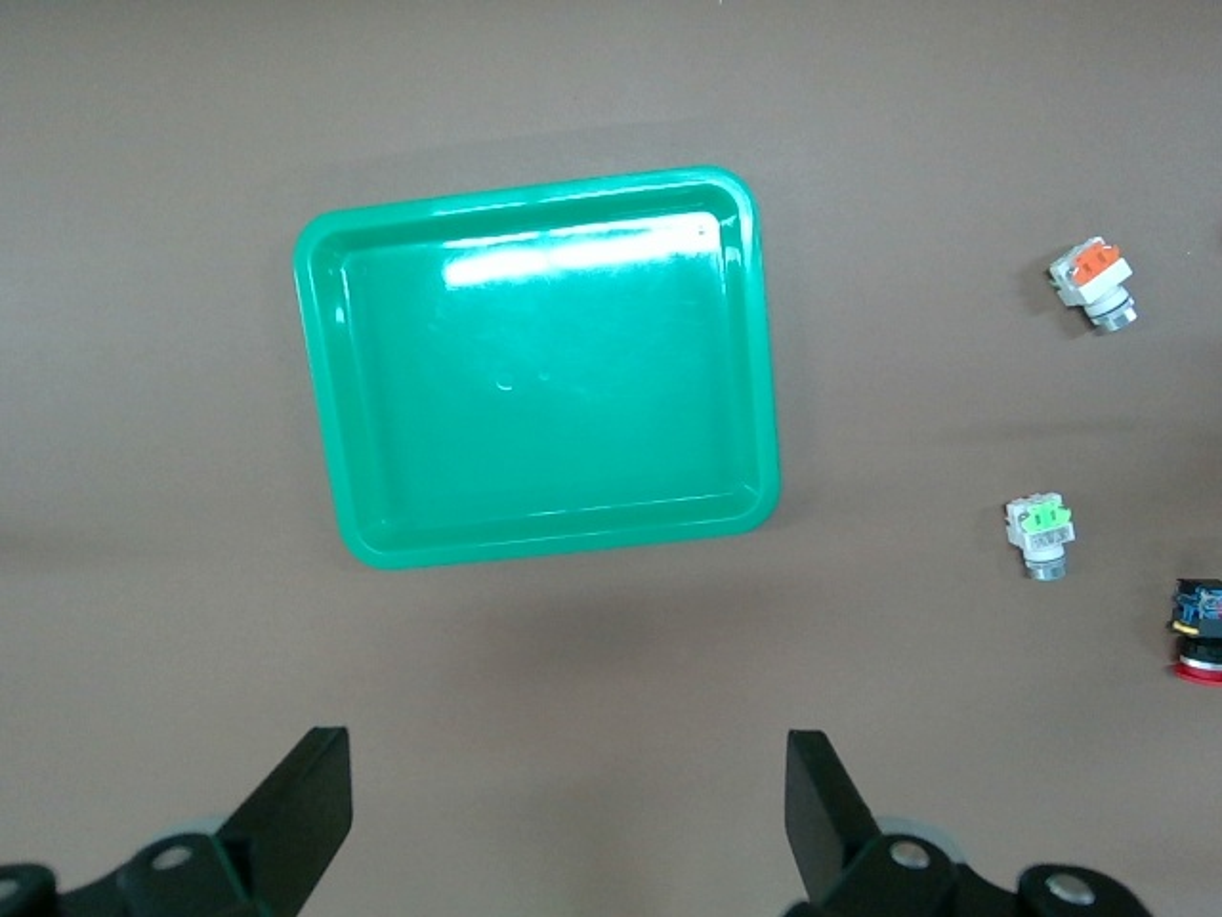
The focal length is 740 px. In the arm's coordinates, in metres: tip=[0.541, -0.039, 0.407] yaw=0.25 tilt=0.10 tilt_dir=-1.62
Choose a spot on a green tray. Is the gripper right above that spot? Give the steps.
Green tray: pixel (338, 402)
Spot straight below the gripper: (619, 449)
Offset right in the picture ≈ -0.204 m
Offset up in the picture ≈ 0.043 m
Picture right, in the arm's axes = (cos(yaw), sin(yaw)) = (cos(0.25), sin(0.25)) = (0.969, 0.247)
Picture up, in the arm's axes = (-sin(yaw), cos(yaw)) = (-0.247, 0.969)
Move = offset right × picture right + offset up × picture up = -0.204 × (0.969, 0.247) + 0.043 × (-0.247, 0.969) = (-0.208, -0.009) m
New position = tip + move = (0.541, -0.039) + (-0.208, -0.009) = (0.333, -0.048) m
Distance to move = √((-0.208)² + (-0.009)²) = 0.208 m
Lined up (within 0.02 m)? 0.208 ≥ 0.02, so no
